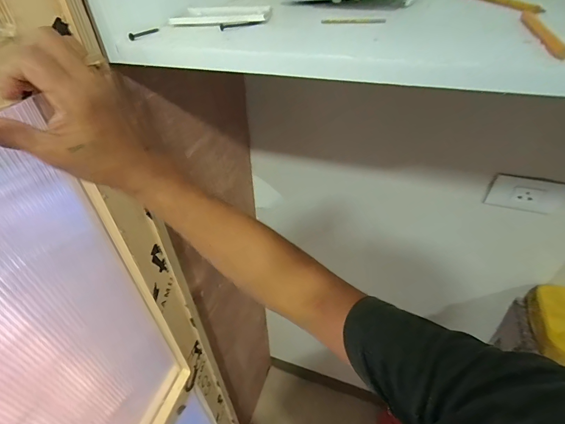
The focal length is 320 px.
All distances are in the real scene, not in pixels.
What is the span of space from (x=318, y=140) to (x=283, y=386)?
47.90 inches

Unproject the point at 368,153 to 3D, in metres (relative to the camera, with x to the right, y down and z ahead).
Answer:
(0.179, -0.123, 0.688)

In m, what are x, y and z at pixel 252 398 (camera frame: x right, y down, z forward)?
(-0.129, 0.809, 1.355)

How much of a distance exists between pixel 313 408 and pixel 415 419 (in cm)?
133.6

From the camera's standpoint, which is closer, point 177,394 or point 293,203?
point 177,394

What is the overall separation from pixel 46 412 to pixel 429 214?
86.16 inches

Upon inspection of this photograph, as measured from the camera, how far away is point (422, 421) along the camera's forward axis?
26.6 centimetres

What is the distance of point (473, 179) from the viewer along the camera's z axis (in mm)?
654

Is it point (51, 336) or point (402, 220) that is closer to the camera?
point (402, 220)

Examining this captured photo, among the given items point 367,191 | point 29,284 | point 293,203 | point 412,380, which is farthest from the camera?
point 29,284

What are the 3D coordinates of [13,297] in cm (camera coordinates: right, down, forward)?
(-156.9, 49.7, 176.9)

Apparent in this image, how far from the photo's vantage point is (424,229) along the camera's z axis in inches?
31.69

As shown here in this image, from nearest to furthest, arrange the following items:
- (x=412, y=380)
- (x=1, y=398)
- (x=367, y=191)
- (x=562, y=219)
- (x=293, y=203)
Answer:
(x=412, y=380), (x=562, y=219), (x=367, y=191), (x=293, y=203), (x=1, y=398)

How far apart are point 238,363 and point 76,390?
139.3 centimetres

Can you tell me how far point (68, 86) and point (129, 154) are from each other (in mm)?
68

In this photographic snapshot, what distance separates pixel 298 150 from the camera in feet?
2.525

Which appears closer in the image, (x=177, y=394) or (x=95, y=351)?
(x=177, y=394)

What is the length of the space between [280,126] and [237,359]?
815 millimetres

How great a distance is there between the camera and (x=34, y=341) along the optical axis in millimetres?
1804

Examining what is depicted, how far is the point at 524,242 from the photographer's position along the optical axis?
2.326 feet

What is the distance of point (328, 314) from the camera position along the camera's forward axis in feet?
1.142

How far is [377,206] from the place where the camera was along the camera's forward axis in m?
0.814

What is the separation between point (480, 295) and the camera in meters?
0.828
